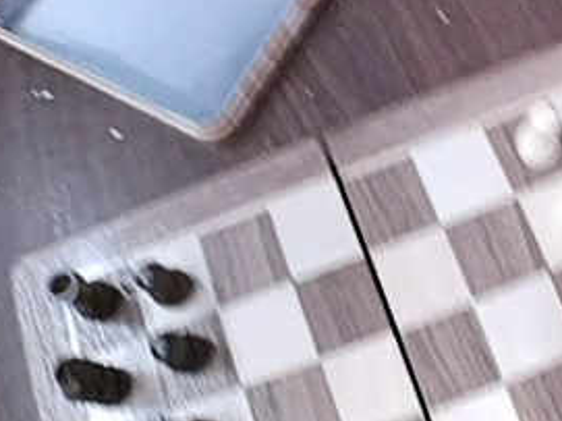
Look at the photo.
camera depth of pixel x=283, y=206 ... 10.5 inches
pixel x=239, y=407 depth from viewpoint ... 9.7 inches
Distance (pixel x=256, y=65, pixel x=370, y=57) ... 2.0 inches
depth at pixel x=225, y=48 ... 12.8 inches
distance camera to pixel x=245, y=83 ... 12.3 inches
